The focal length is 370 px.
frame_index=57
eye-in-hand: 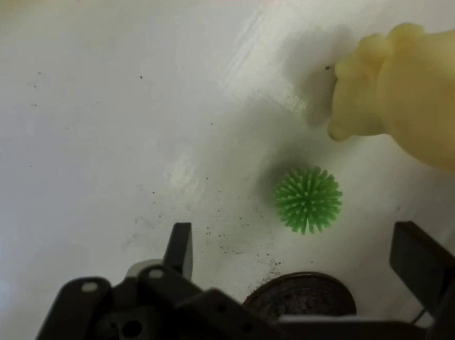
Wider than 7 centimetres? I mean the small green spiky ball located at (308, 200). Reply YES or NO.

NO

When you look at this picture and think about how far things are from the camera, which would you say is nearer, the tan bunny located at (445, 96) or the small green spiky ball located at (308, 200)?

the tan bunny

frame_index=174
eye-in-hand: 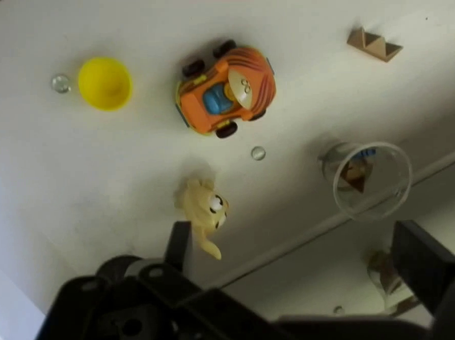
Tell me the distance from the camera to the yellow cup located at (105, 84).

about 44.8 centimetres

